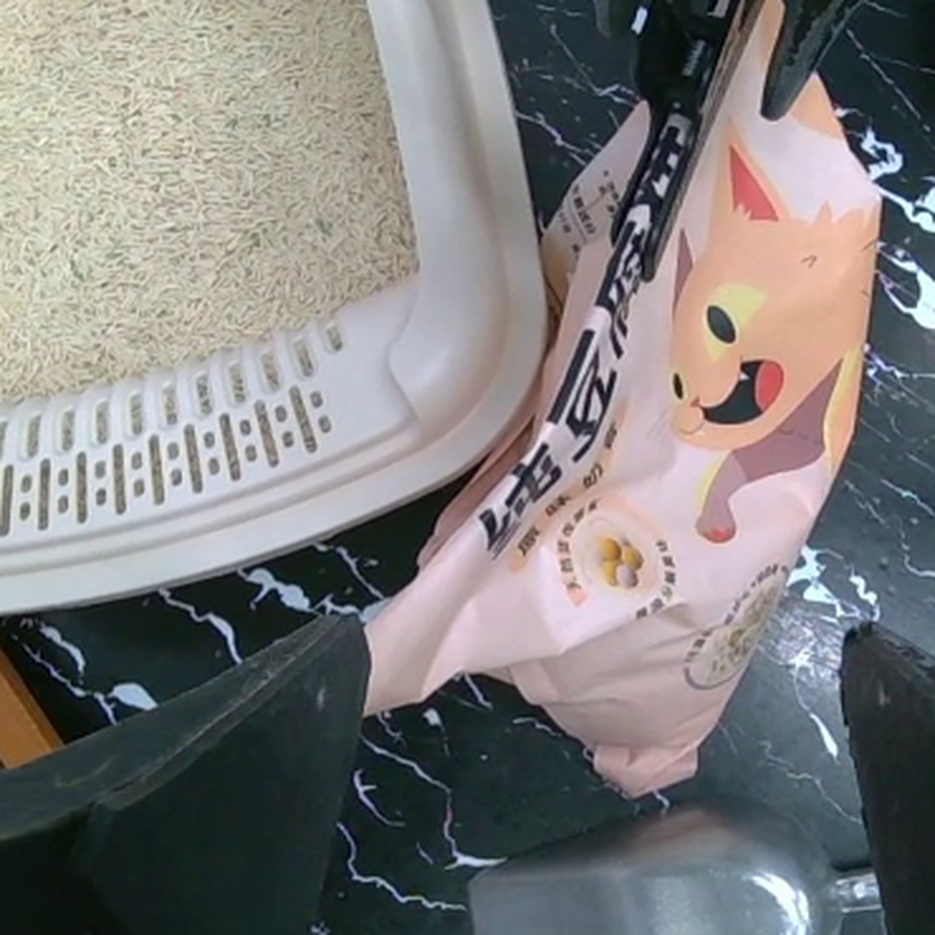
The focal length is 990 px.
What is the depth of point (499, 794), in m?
0.387
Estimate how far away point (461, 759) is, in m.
0.390
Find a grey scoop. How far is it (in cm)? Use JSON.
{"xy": [693, 916], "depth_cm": 33.7}
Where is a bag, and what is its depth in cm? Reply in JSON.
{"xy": [610, 579], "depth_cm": 27.5}
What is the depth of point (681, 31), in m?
0.251
